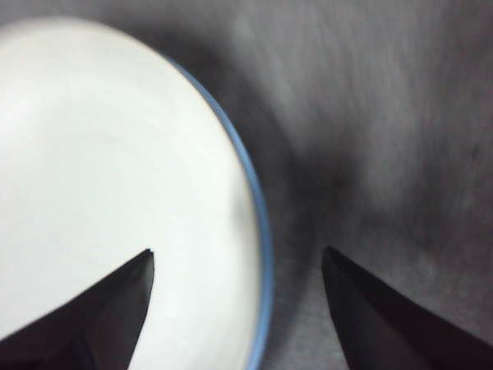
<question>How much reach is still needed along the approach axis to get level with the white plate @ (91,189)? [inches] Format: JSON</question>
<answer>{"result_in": 3}</answer>
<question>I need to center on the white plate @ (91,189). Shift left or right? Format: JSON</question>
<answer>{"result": "left"}</answer>
